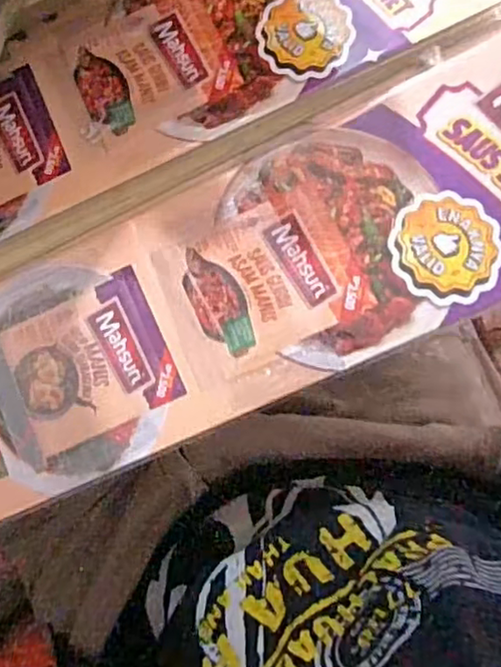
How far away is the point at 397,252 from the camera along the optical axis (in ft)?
1.10

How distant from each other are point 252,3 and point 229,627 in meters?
0.37

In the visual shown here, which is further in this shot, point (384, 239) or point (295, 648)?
point (295, 648)

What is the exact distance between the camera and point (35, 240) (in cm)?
33.9

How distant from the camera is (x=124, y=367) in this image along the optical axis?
0.34 metres

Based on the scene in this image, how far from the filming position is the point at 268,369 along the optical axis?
336mm

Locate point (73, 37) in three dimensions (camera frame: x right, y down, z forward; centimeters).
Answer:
(-10.6, -17.9, 34.3)

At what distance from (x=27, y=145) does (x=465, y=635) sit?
332mm

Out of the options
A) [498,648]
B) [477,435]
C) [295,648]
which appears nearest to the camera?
[498,648]

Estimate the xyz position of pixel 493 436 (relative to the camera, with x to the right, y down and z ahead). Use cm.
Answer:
(16.9, 6.8, 50.0)

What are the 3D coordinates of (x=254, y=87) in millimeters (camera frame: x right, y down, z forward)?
(2, -137, 335)

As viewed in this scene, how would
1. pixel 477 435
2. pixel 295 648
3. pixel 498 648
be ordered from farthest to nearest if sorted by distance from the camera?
pixel 477 435 > pixel 295 648 > pixel 498 648

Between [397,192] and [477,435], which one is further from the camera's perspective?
[477,435]

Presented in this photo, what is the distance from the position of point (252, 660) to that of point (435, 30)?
35.9cm

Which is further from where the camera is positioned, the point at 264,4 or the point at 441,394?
the point at 441,394

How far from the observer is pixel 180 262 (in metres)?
0.34

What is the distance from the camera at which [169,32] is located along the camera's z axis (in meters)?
0.34

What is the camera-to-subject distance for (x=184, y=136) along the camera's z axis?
334 millimetres

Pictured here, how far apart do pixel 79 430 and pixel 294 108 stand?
0.21 metres

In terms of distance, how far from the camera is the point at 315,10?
0.34m

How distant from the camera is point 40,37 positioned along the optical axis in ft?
1.13

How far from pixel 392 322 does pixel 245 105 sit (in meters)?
0.14

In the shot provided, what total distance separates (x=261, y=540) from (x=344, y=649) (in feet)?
0.35
